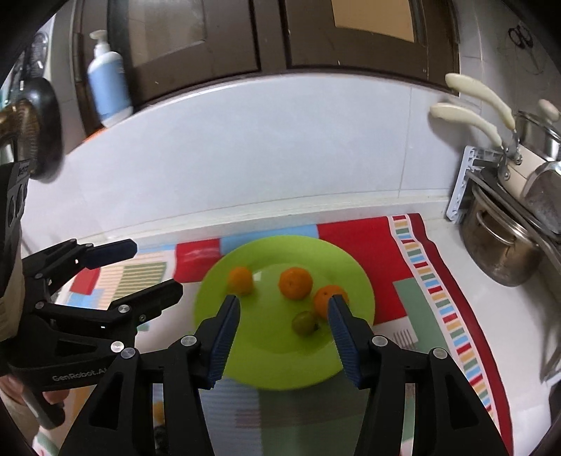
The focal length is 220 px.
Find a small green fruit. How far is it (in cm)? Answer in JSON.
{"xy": [304, 323], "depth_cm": 20.7}
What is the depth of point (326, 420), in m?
0.15
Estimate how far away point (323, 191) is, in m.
0.32
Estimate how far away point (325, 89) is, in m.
0.22
